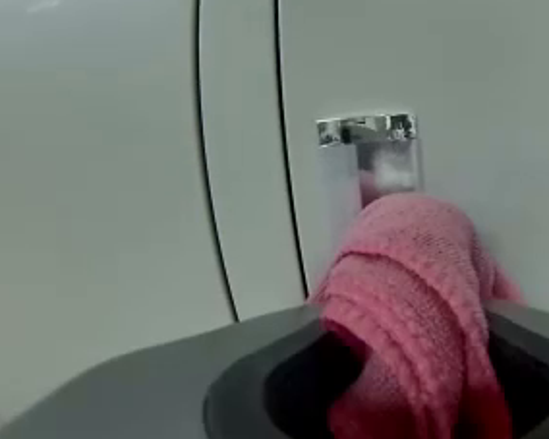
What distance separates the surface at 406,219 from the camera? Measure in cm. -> 9.1 cm
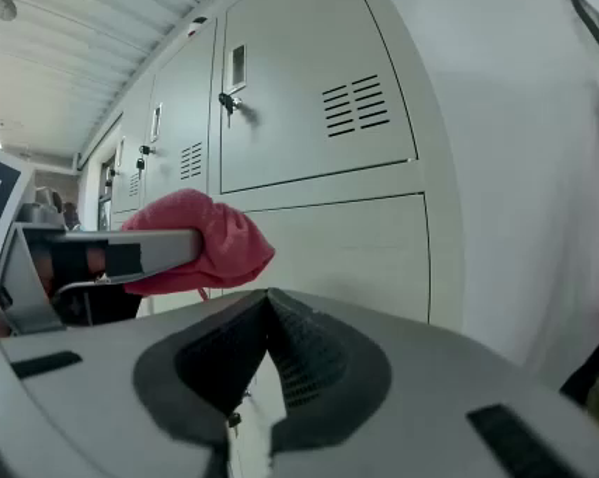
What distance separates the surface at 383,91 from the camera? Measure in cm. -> 18.4 cm
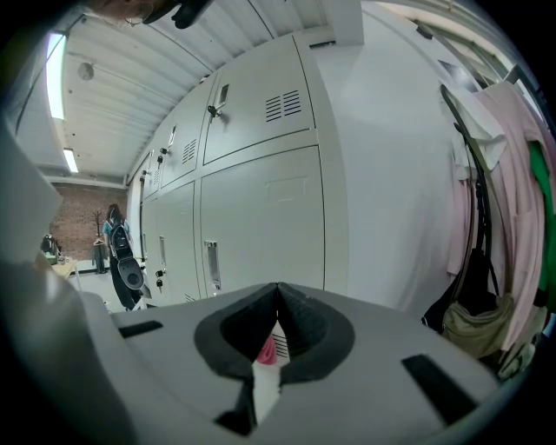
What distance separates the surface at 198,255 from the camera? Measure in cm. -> 28.4 cm
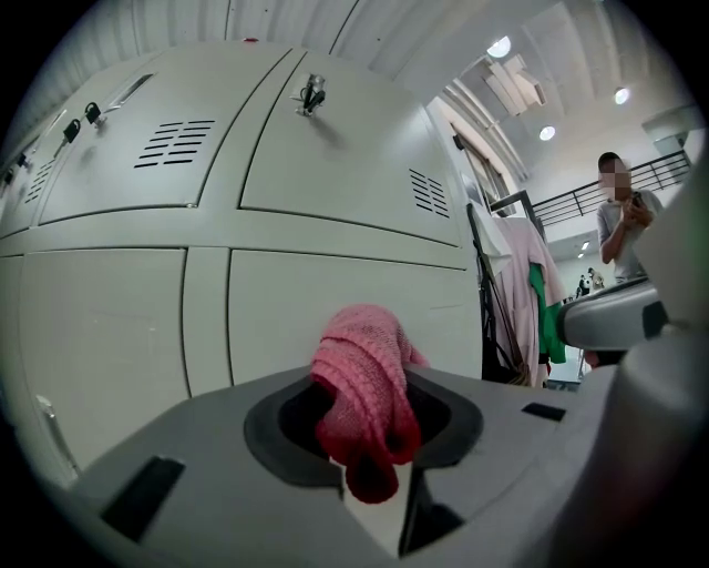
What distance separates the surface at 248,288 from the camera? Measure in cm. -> 10.0 cm
